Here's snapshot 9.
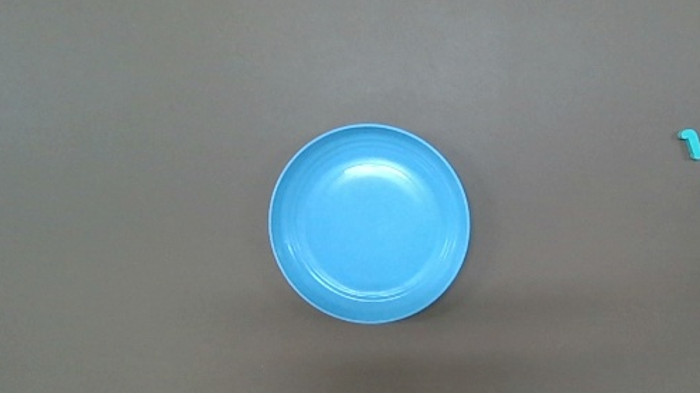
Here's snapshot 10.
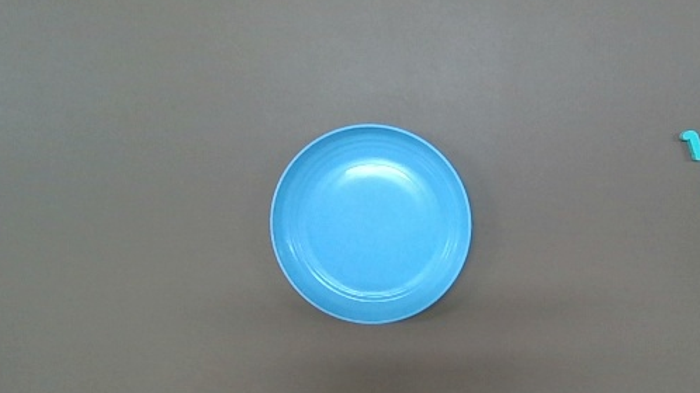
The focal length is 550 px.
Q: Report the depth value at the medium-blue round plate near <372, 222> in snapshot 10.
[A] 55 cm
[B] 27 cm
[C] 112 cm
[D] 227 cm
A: [A] 55 cm
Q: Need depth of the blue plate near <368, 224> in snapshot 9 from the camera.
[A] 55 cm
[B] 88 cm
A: [A] 55 cm
